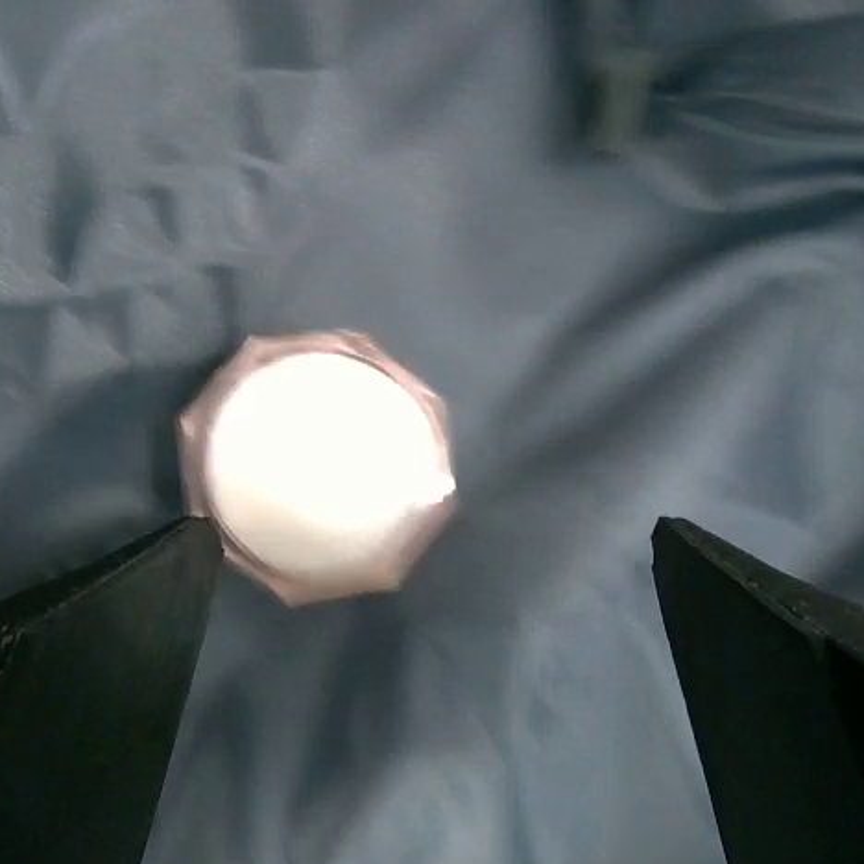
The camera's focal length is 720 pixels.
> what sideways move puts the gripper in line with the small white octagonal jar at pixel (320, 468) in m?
0.027 to the left
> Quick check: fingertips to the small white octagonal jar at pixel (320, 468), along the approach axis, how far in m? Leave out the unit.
0.022
